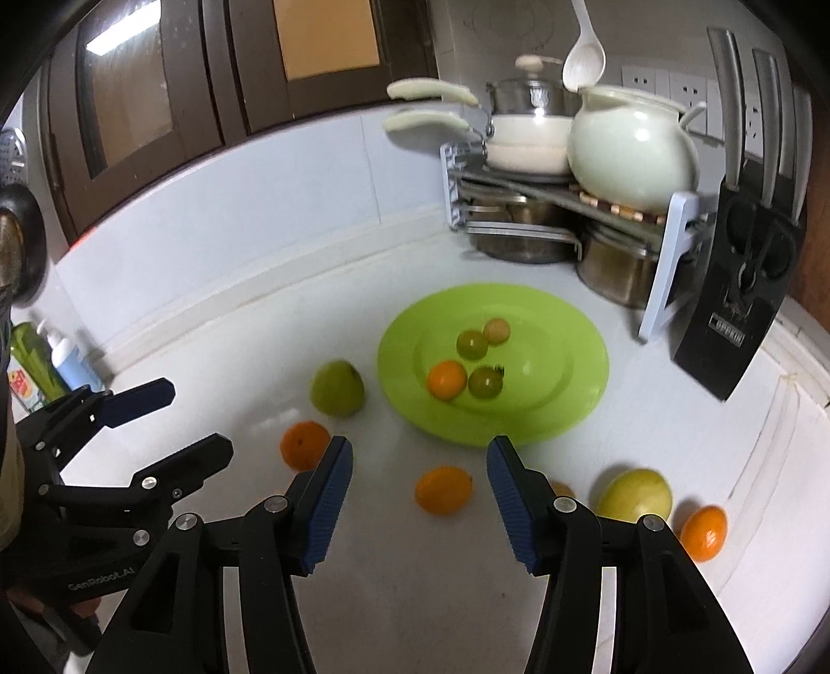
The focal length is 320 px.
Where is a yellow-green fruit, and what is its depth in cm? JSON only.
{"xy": [338, 394], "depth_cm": 25.1}
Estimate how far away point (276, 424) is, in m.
0.275
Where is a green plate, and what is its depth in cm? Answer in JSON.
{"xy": [554, 356], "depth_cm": 28.7}
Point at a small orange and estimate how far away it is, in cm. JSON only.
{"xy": [304, 443], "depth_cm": 21.8}
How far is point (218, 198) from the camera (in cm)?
36.3
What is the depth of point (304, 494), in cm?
8.0
